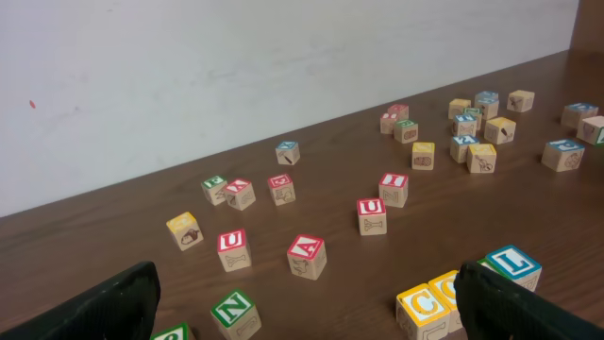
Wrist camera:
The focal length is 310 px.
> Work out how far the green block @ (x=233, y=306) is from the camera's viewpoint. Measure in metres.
0.259 m or so.
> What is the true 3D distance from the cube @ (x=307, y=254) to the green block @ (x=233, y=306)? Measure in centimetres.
About 8.0 cm, straight-line.
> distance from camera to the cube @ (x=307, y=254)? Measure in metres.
0.296 m.
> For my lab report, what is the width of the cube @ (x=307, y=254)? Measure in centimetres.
I'd put it at 4.0 cm.
